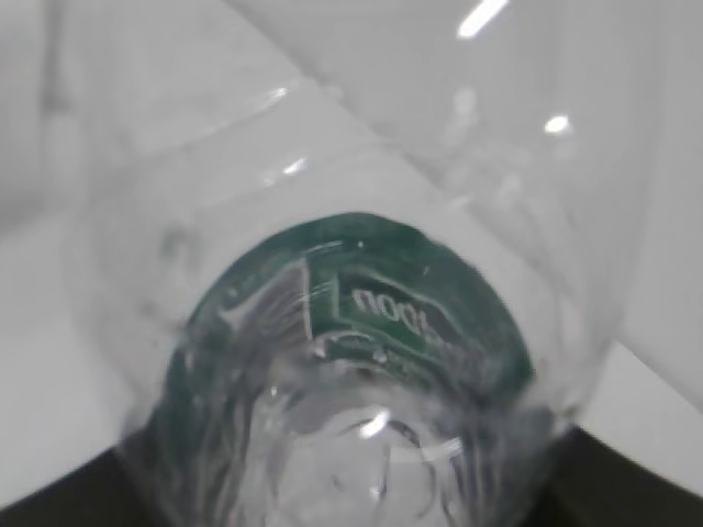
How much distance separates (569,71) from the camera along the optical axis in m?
0.43

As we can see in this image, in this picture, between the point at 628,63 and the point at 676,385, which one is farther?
the point at 676,385

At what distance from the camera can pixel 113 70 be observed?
43.1 cm

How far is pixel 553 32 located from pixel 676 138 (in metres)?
0.12

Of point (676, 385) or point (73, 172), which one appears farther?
point (676, 385)

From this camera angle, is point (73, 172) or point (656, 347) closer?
point (73, 172)

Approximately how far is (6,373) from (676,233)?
19.30 inches

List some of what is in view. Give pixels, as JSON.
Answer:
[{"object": "bottle", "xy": [352, 328]}]

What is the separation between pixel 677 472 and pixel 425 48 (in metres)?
0.44

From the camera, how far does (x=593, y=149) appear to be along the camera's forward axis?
453 millimetres

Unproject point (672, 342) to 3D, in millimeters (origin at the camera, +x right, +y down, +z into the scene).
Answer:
(300, 92, 511)

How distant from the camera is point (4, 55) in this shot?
39.8 cm

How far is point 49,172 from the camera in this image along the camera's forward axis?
0.36 m

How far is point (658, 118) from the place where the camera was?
1.356 feet

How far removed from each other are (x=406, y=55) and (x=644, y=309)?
32.3cm

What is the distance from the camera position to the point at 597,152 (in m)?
0.45

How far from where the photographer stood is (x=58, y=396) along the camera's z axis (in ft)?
0.96

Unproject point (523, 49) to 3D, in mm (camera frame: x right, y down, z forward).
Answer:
(137, -158, 440)
